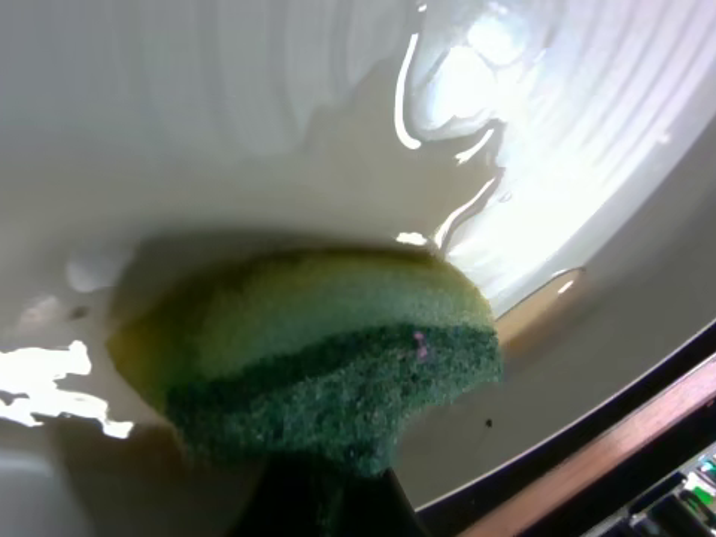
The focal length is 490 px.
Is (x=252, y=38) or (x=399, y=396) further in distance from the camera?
(x=399, y=396)

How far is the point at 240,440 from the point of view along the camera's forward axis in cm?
6.9

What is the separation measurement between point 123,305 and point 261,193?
0.03 meters

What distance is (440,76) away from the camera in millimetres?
68

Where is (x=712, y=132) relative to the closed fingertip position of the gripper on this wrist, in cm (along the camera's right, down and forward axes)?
(8.0, -6.2, 0.9)

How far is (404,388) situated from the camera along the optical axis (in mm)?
76

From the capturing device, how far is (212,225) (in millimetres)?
67

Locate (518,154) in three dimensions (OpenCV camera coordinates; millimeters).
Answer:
(28, -20, 86)

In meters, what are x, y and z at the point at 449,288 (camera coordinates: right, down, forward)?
(0.016, 0.003, 0.084)

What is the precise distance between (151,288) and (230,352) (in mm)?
15

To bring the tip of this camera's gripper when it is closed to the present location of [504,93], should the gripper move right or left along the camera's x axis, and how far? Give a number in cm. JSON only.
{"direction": "right", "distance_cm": 2.8}

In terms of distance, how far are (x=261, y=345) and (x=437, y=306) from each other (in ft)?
0.10

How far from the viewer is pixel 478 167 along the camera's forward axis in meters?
0.08

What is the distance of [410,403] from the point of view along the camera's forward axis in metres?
0.08

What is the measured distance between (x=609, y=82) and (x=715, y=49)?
2.3cm

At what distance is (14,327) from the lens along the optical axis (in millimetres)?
63

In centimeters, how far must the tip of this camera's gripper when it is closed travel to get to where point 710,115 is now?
10.0

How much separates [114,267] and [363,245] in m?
0.04

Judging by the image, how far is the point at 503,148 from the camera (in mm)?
83

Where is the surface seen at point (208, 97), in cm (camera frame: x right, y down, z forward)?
(-1.8, -2.0, 5.6)

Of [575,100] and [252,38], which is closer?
[252,38]

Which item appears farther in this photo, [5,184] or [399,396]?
[399,396]

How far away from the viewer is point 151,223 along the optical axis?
6.3cm

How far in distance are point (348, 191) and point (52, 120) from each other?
0.04 metres
